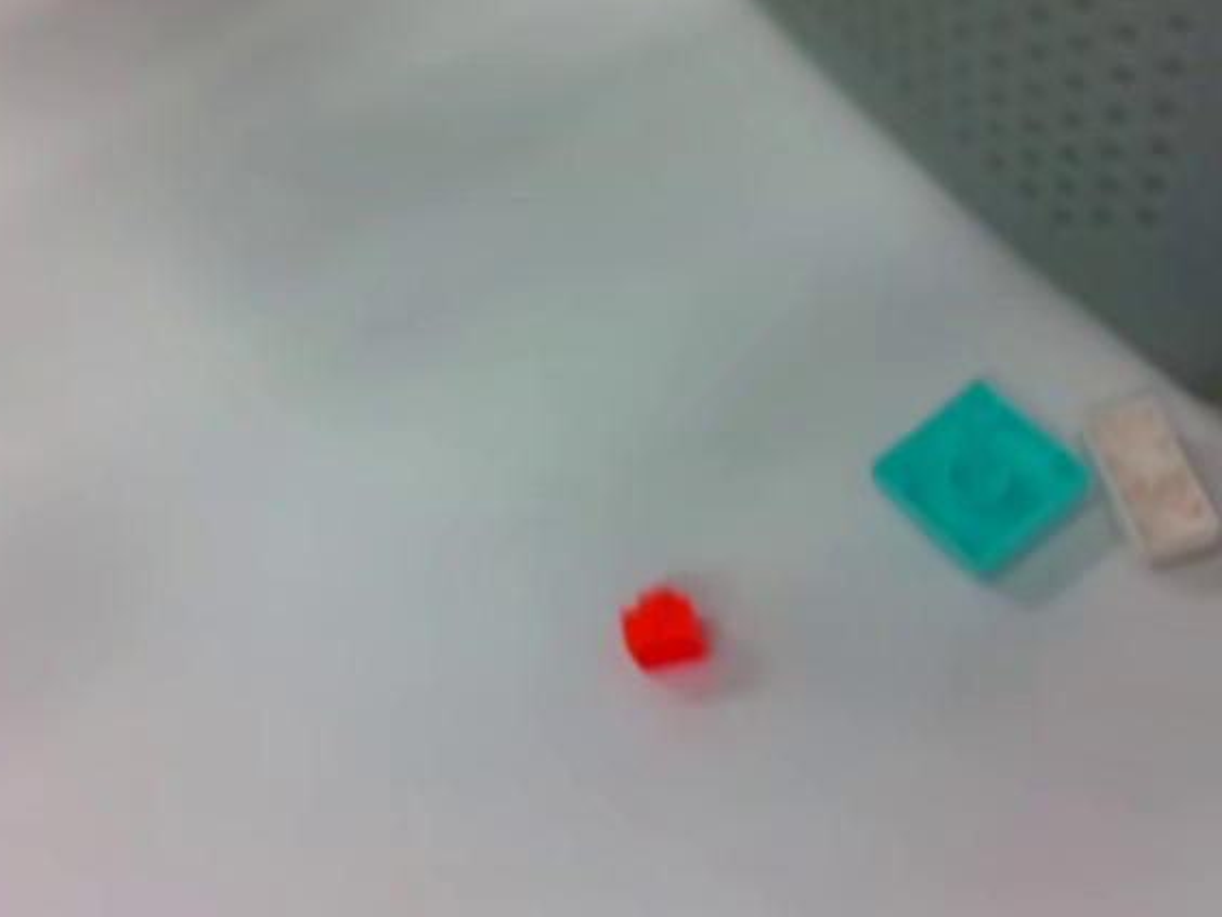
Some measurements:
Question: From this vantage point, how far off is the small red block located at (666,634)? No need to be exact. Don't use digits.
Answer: two hundred ninety-two millimetres

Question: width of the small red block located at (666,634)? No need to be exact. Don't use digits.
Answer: seventeen millimetres

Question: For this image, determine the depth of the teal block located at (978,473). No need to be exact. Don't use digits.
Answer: two hundred ninety-three millimetres

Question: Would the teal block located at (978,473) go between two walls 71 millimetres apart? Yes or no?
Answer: yes

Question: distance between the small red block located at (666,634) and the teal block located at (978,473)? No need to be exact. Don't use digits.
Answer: seventy-eight millimetres

